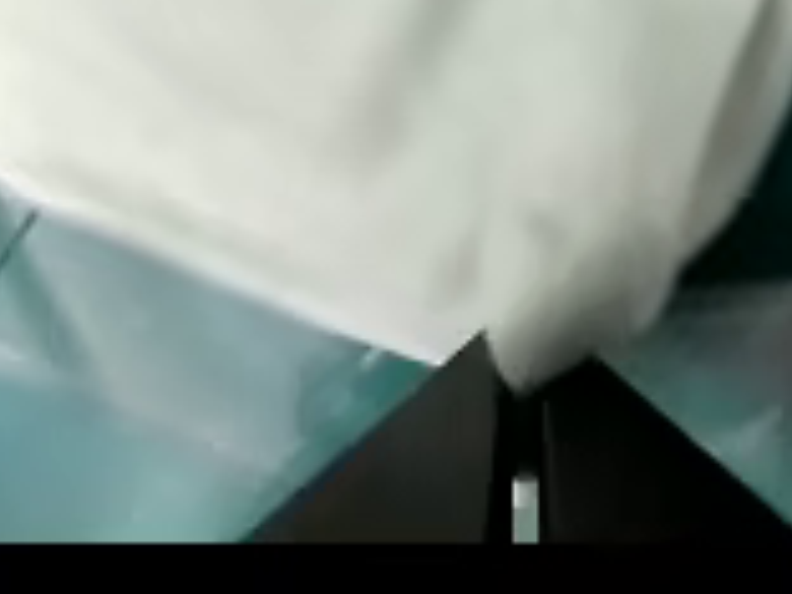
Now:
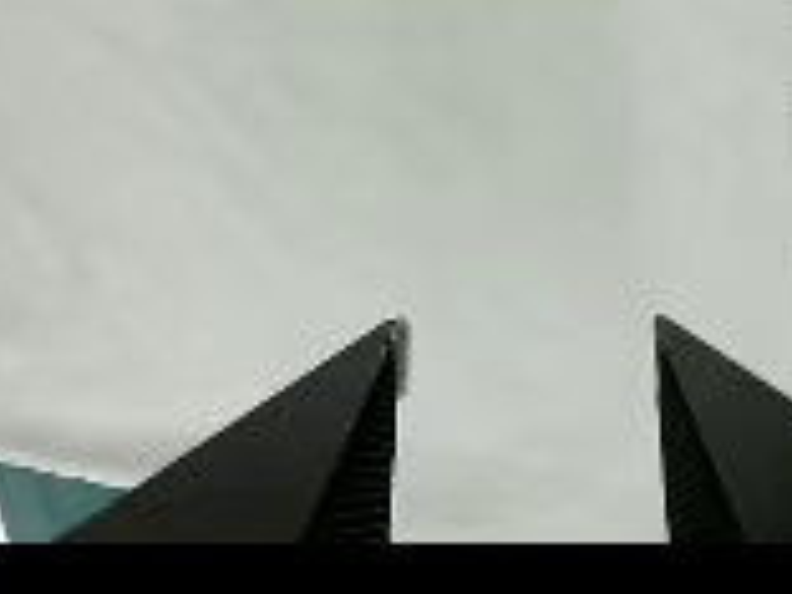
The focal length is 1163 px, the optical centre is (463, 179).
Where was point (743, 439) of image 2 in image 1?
on the gripper
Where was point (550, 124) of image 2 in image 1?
out of view
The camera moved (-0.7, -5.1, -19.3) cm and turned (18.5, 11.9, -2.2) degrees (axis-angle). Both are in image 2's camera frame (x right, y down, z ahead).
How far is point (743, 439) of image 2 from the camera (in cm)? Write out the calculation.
In image 1: it moves with the camera, so can't triangulate
Depth ≈ 12.4 cm
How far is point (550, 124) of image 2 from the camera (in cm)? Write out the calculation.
In image 1: out of view, so can't triangulate
Depth ≈ 25.8 cm
